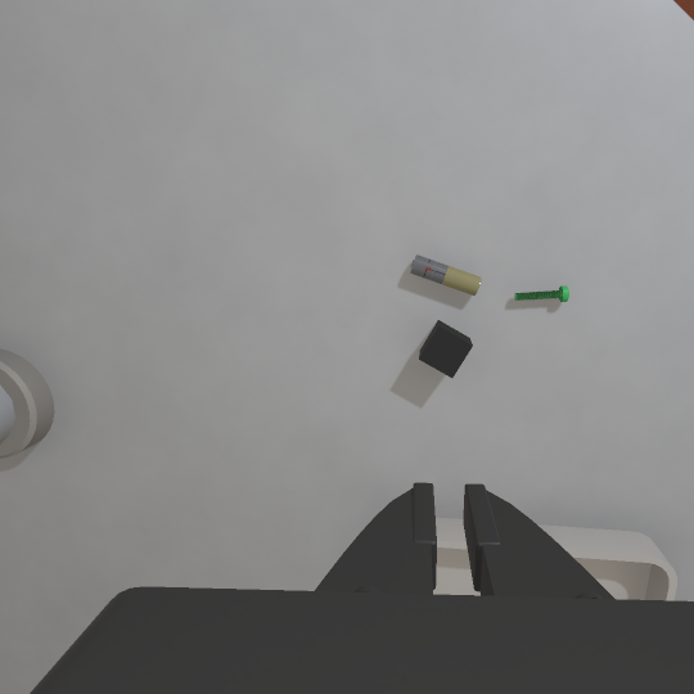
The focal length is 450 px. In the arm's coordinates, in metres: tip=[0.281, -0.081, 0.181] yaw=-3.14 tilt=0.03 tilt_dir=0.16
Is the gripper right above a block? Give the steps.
Block: at (445, 348)
Where the gripper would land: (439, 352)
Gap right in the picture ≈ 0.005 m
Gap up in the picture ≈ 0.003 m
Picture right, in the arm's axes = (cos(yaw), sin(yaw)) = (cos(-3.14), sin(-3.14)) = (-1.000, -0.002)
Picture up, in the arm's axes = (-sin(yaw), cos(yaw)) = (0.002, -1.000)
Move = gap right · picture right + gap up · picture up = 0.005 · (-1.000, -0.002) + 0.003 · (0.002, -1.000) = (-0.005, -0.003) m
Target = tip + move = (0.281, -0.081) + (-0.005, -0.003) = (0.276, -0.084) m
Distance to move = √((-0.005)² + (-0.003)²) = 0.006 m
Lined up (within 0.02 m)? 0.006 < 0.02, so yes
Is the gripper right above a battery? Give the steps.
Battery: at (445, 275)
Where the gripper would land: (439, 352)
Gap right in the picture ≈ 0.003 m
Gap up in the picture ≈ 0.053 m
Picture right, in the arm's axes = (cos(yaw), sin(yaw)) = (cos(-3.14), sin(-3.14)) = (-1.000, -0.002)
Picture up, in the arm's axes = (-sin(yaw), cos(yaw)) = (0.002, -1.000)
Move = gap right · picture right + gap up · picture up = 0.003 · (-1.000, -0.002) + 0.053 · (0.002, -1.000) = (-0.003, -0.053) m
Target = tip + move = (0.281, -0.081) + (-0.003, -0.053) = (0.278, -0.134) m
Distance to move = √((-0.003)² + (-0.053)²) = 0.053 m
Lined up (within 0.02 m)? 0.053 ≥ 0.02, so no
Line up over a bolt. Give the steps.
Bolt: at (546, 294)
Where the gripper would land: (439, 352)
Gap right in the picture ≈ 0.077 m
Gap up in the picture ≈ 0.040 m
Picture right, in the arm's axes = (cos(yaw), sin(yaw)) = (cos(-3.14), sin(-3.14)) = (-1.000, -0.002)
Picture up, in the arm's axes = (-sin(yaw), cos(yaw)) = (0.002, -1.000)
Move = gap right · picture right + gap up · picture up = 0.077 · (-1.000, -0.002) + 0.040 · (0.002, -1.000) = (-0.077, -0.040) m
Target = tip + move = (0.281, -0.081) + (-0.077, -0.040) = (0.204, -0.121) m
Distance to move = √((-0.077)² + (-0.040)²) = 0.087 m
Lined up before the move (within 0.02 m)? 0.087 ≥ 0.02, so no
